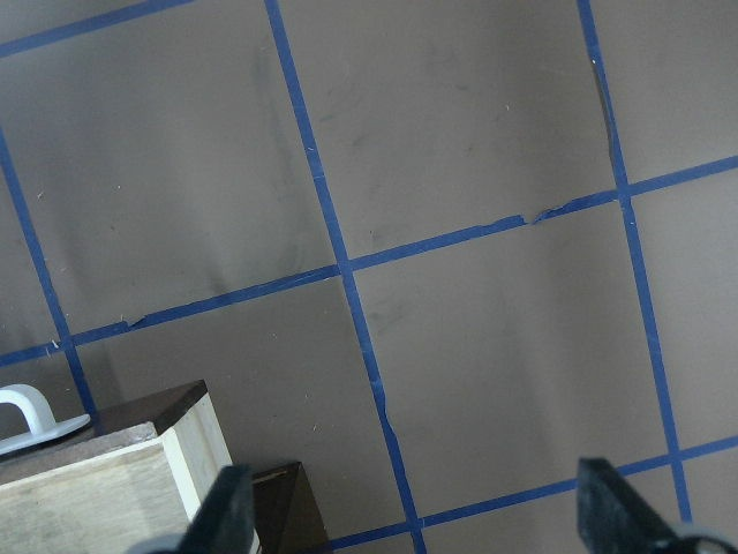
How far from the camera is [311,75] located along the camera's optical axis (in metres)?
0.425

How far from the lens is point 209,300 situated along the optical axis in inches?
17.71

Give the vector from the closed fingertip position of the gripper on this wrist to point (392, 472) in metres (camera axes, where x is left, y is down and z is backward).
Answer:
(-0.007, 0.113, -0.312)

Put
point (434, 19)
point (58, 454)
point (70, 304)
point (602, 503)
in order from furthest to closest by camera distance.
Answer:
point (70, 304), point (434, 19), point (58, 454), point (602, 503)

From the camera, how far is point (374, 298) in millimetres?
451

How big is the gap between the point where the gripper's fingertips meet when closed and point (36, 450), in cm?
26.4

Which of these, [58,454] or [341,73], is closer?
[58,454]

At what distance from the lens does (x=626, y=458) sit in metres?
0.472

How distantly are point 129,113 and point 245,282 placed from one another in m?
0.162

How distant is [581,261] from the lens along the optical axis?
1.470 ft

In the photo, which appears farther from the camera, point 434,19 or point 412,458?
point 412,458

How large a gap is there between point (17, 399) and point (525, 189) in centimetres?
39.3

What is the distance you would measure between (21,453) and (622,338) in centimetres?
44.9

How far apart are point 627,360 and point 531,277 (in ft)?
0.371

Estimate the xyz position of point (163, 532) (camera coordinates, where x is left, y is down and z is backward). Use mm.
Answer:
(133, 162, -342)

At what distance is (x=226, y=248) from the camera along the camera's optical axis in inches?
17.47

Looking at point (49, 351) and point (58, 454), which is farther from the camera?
point (49, 351)

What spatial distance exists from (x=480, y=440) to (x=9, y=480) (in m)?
0.345

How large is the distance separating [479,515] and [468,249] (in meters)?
0.239

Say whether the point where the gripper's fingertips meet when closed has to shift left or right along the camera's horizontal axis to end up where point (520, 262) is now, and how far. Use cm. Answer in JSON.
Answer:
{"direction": "right", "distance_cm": 11.3}

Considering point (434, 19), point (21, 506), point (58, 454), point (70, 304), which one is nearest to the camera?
point (58, 454)

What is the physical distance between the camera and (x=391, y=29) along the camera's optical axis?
1.381ft

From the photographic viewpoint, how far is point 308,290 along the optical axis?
17.69 inches

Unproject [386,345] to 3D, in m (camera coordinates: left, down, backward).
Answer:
(-0.014, 0.057, -0.456)

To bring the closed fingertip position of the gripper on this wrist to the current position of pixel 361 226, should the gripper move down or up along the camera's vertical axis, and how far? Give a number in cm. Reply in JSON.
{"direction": "up", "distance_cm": 10.1}

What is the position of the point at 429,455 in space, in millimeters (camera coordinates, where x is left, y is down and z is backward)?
(-52, 155, -470)

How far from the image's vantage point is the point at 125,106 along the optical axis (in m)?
0.427
